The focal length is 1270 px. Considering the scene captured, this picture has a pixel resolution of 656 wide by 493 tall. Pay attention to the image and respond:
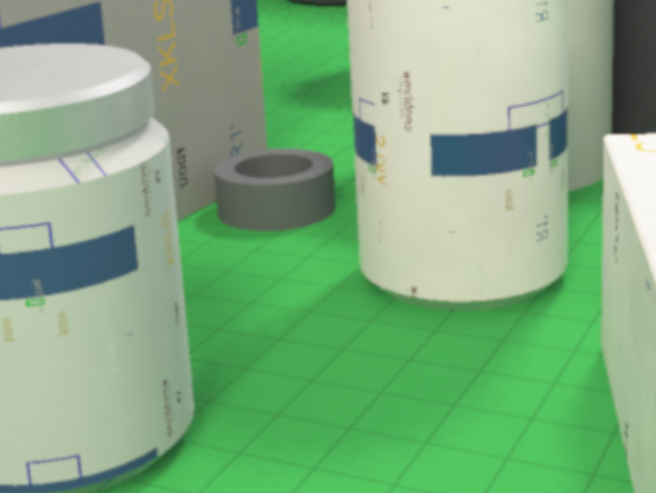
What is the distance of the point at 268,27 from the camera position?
88.0cm

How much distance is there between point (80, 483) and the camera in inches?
12.39

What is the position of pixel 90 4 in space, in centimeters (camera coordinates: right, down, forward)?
(-8.5, -8.6, 44.7)

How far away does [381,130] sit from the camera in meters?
0.401

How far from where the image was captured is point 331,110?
26.04 inches

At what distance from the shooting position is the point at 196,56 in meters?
0.504

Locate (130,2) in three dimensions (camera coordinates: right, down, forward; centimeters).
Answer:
(-7.3, -9.0, 46.5)

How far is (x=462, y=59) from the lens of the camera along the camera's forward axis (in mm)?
381

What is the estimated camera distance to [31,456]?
30.9cm

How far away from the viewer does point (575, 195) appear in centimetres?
51.7

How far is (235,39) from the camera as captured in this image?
525mm
